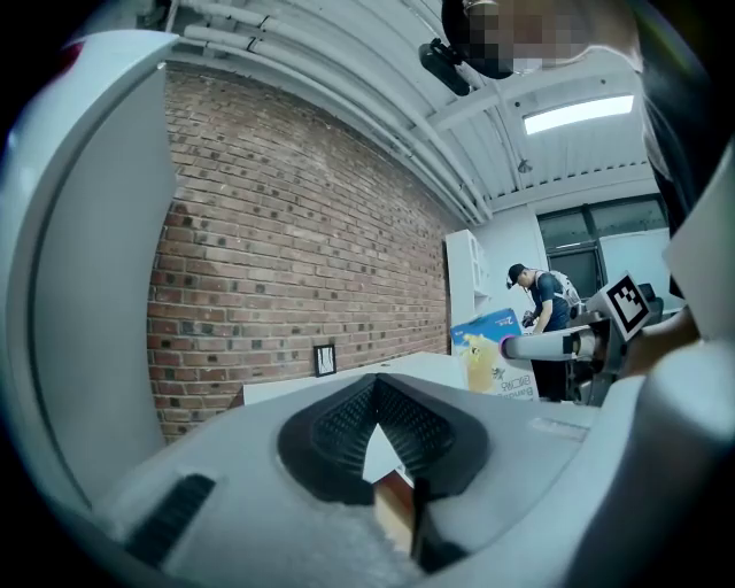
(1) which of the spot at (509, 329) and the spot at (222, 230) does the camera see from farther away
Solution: the spot at (222, 230)
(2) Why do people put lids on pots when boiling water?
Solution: To trap heat and boil it faster.
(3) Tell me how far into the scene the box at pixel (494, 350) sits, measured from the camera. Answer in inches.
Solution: 7.2 inches
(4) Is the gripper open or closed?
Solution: Its tips look partly open.
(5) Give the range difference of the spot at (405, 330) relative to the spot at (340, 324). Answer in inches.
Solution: 14.7 inches
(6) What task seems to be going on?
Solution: The gripper seems to be handling a small light-brown object at a white table.
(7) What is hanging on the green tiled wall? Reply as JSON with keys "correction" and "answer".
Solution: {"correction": "The wall is brown and reddish brick, not green tile.", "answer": "Nothing seems to be hanging on it."}
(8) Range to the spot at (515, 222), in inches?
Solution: 88.4 inches
